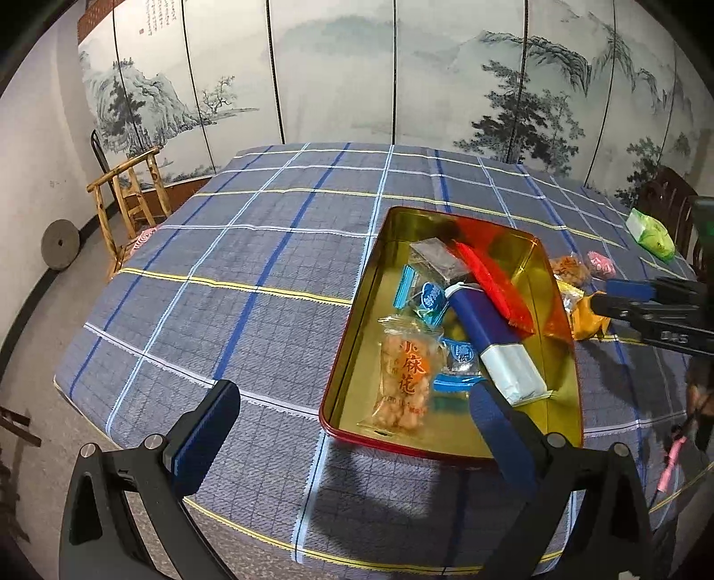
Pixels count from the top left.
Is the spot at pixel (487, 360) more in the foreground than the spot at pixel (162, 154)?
Yes
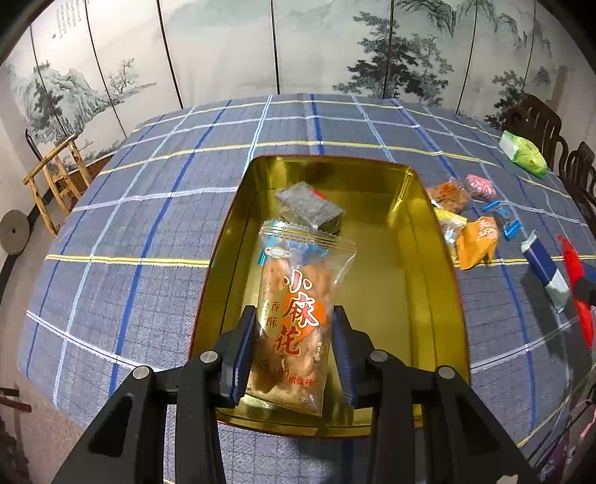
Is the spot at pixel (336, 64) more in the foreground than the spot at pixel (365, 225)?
No
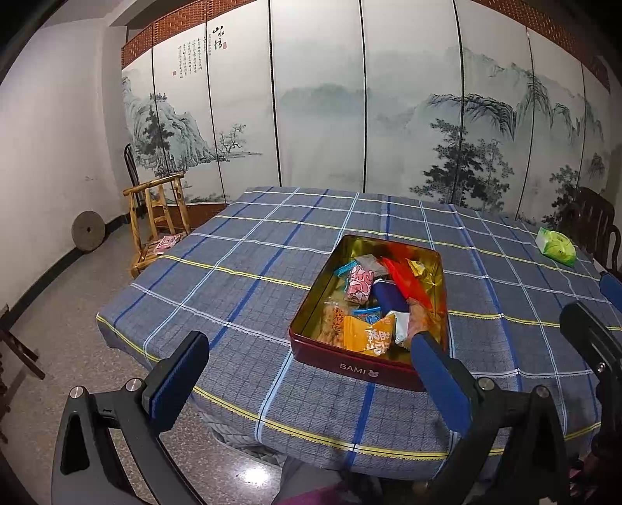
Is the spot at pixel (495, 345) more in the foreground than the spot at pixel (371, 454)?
No
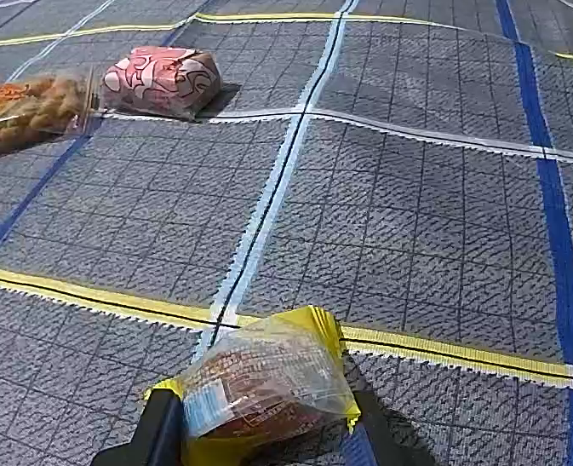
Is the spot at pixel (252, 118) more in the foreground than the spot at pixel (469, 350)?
No
